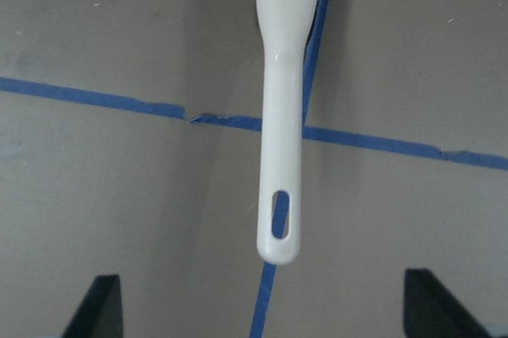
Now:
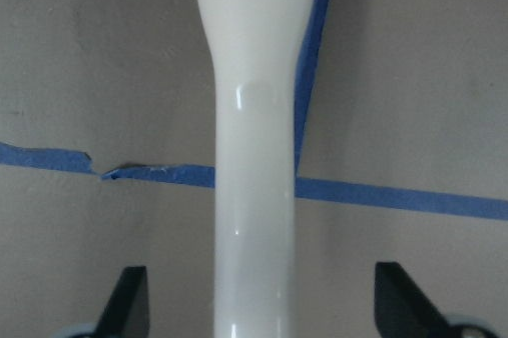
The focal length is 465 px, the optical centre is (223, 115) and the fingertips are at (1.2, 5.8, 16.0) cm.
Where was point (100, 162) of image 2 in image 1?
[190, 112]
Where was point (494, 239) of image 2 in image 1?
[427, 170]
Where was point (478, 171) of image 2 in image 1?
[414, 126]
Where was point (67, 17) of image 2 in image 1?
[179, 27]
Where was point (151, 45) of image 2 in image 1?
[224, 44]
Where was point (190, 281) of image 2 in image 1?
[238, 191]
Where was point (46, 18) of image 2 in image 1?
[168, 28]
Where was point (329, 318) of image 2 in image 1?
[323, 220]
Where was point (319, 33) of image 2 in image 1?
[318, 40]
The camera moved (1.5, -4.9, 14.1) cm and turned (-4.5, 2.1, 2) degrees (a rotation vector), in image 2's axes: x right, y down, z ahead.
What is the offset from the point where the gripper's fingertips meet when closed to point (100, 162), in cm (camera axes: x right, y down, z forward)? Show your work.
Match in image 1: (190, 112)
Lens distortion: small
Without the rotation = (190, 112) rotated by (4.5, -2.1, -2) degrees = (172, 77)
Disparity in y = 77 − 162 = -85 px
Pixels from centre = 77 − 115 = -38 px
Depth = (focal length × move down − pixels from centre × move ahead) / disparity = (465 × (-4.9) − (-38) × 14.1) / (-85) = (-2278.5 − (-535.8)) / (-85) = -1742.7 / (-85) = 20.5 cm
Right of the camera = (x − centre x) × depth / focal length = (100 − 223) × 20.5 / 465 = -5.4 cm
Down from the camera = (y − centre y) × depth / focal length = (162 − 115) × 20.5 / 465 = 2.1 cm
From the fingertips = (right, down, depth) − fingertips = (-5.4, 2.1, 20.5) − (1.2, 5.8, 16.0) = (-6.6, -3.7, 4.5) cm
Would the fingertips close on that exact spot? no
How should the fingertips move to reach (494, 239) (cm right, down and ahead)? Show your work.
Match in image 1: (427, 170)
Lens distortion: small
Without the rotation = (427, 170) rotated by (4.5, -2.1, -2) degrees = (407, 126)
Disparity in y = 126 − 239 = -113 px
Pixels from centre = 126 − 115 = 11 px
Depth = (focal length × move down − pixels from centre × move ahead) / disparity = (465 × (-4.9) − 11 × 14.1) / (-113) = (-2278.5 − 155.1) / (-113) = -2433.6 / (-113) = 21.5 cm
Right of the camera = (x − centre x) × depth / focal length = (494 − 223) × 21.5 / 465 = 12.5 cm
Down from the camera = (y − centre y) × depth / focal length = (239 − 115) × 21.5 / 465 = 5.7 cm
From the fingertips = (right, down, depth) − fingertips = (12.5, 5.7, 21.5) − (1.2, 5.8, 16.0) = (11.3, -0.1, 5.5) cm
Would the fingertips close on that exact spot? no
